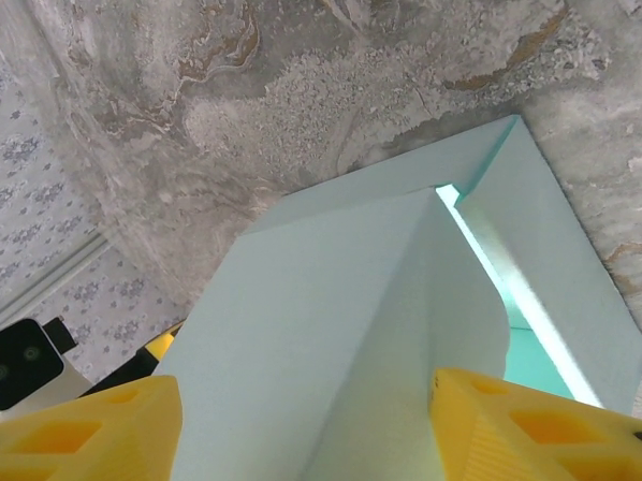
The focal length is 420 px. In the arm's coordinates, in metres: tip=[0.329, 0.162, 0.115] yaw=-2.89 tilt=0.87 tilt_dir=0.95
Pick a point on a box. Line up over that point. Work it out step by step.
Box: at (331, 330)
Going straight down, the gripper lands at: (304, 391)
Error right in the image ≈ -0.005 m, ignoring height (the point only appears right of the landing spot because of the viewpoint)
Error up in the image ≈ -0.003 m
Image right, in the arm's axes = (cos(yaw), sin(yaw)) = (cos(-2.89), sin(-2.89)) = (-0.969, -0.249)
Image up, in the arm's axes = (-sin(yaw), cos(yaw)) = (0.249, -0.969)
Move = error right * image right + error up * image up = -0.005 * (-0.969, -0.249) + (-0.003) * (0.249, -0.969) = (0.004, 0.004) m
Goal = tip + move = (0.329, 0.162) + (0.004, 0.004) = (0.333, 0.166) m
Distance to move = sqrt(0.004^2 + 0.004^2) = 0.006 m
Lined up already (within 0.02 m)? 0.006 < 0.02, so yes
